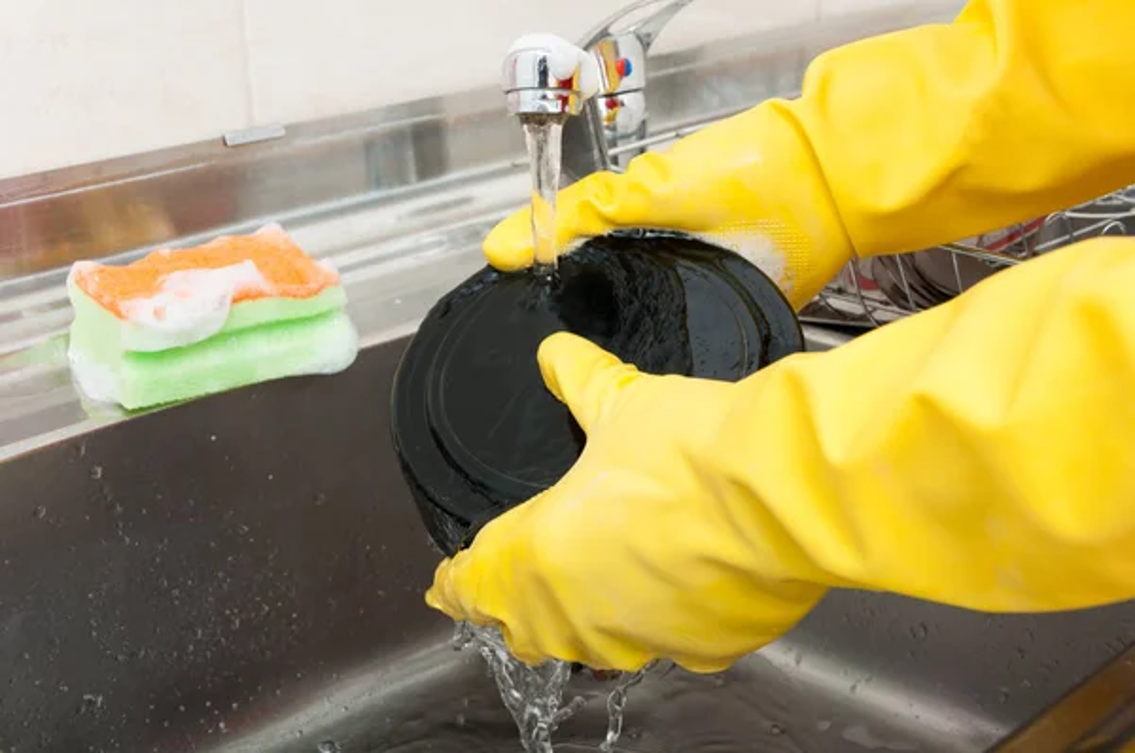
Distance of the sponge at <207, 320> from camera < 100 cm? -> Yes
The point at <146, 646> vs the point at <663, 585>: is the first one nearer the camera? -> No
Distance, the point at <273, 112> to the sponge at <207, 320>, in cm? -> 13.9 cm
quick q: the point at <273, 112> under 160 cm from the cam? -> Yes
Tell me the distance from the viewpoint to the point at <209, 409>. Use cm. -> 62.0 cm
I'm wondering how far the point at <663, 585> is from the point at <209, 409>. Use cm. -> 21.5 cm
